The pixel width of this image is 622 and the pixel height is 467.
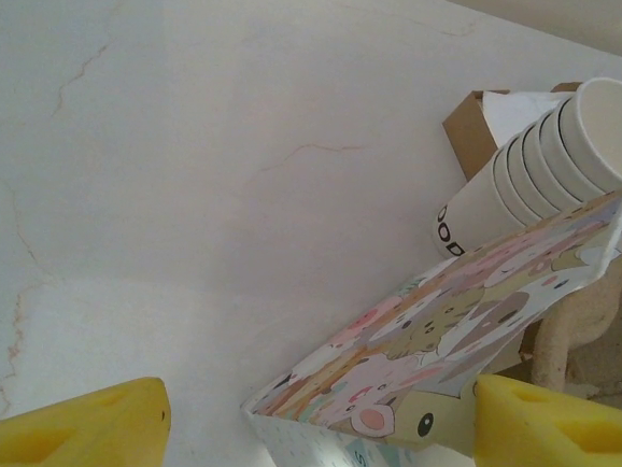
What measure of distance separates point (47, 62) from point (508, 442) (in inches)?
17.75

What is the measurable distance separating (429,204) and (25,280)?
36.9cm

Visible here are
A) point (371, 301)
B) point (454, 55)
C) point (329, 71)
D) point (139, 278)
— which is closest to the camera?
point (139, 278)

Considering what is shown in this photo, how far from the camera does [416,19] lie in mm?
560

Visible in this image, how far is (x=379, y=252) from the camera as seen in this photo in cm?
40.6

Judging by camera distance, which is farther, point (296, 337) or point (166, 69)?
point (166, 69)

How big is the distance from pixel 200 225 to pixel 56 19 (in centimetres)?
24.7

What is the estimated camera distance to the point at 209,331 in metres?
0.33

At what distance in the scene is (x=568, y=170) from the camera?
276mm

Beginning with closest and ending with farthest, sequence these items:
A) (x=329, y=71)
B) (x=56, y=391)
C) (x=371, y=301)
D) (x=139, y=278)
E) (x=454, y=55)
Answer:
(x=56, y=391) < (x=139, y=278) < (x=371, y=301) < (x=329, y=71) < (x=454, y=55)

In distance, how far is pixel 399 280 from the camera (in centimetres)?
40.1

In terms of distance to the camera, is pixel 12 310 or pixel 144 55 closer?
pixel 12 310

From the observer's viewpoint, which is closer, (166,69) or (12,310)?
(12,310)

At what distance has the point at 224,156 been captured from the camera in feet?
1.30

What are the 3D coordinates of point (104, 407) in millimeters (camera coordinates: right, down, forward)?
(-38, 32, 76)

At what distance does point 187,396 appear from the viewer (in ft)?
1.01

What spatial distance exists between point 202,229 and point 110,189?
83 millimetres

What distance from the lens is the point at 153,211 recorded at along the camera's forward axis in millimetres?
355

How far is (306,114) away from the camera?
444mm

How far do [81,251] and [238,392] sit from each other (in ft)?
0.54

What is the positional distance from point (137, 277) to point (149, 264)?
0.045ft

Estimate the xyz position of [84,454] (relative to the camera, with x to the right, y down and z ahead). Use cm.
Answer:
(-3.4, 3.3, 6.2)

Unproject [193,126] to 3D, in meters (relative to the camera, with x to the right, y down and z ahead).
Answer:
(-0.111, -0.101, 0.398)
